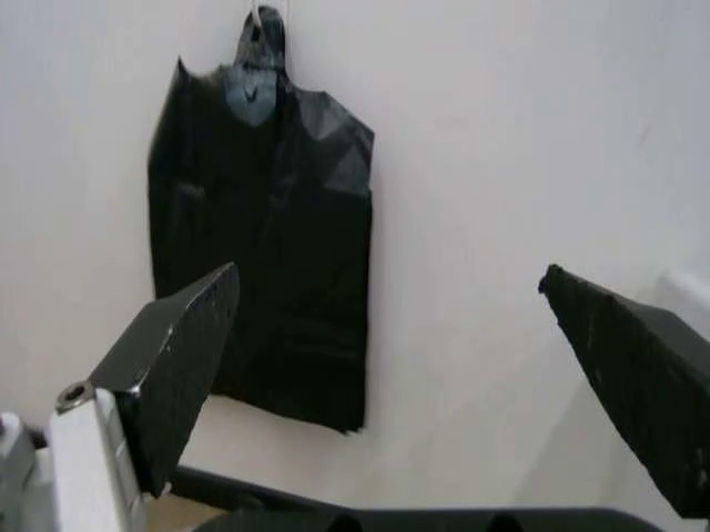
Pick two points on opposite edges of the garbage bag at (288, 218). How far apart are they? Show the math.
Physical span ≈ 29.6 cm
Opposite edges: (149, 215), (370, 221)
Apparent span = √((370 - 149)² + (221 - 215)²) = 221 px
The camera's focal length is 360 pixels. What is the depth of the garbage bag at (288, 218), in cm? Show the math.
Depth = focal length × physical span / apparent span = 360 × 29.6 / 221 = 48.2 cm
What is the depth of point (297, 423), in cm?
58.3
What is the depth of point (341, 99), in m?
0.460
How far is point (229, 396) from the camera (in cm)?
56.2
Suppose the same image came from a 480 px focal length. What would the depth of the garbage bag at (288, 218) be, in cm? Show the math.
Depth = focal length × physical span / apparent span = 480 × 29.6 / 221 = 64.3 cm
